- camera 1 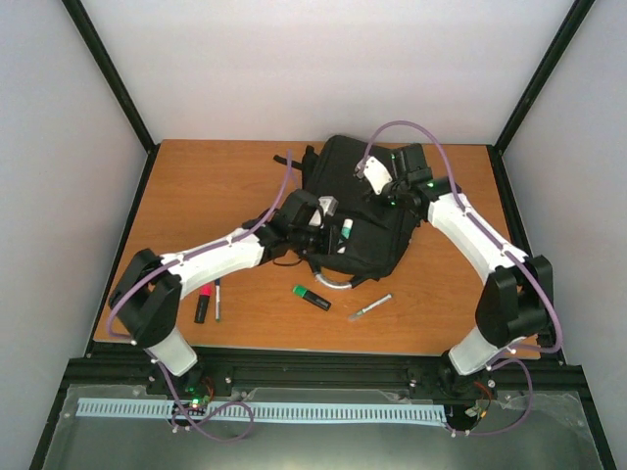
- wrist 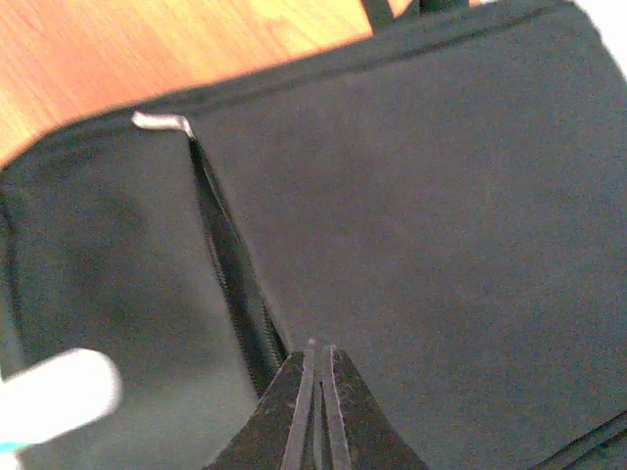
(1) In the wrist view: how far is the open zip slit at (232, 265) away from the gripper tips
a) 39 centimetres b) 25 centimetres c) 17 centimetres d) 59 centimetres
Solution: c
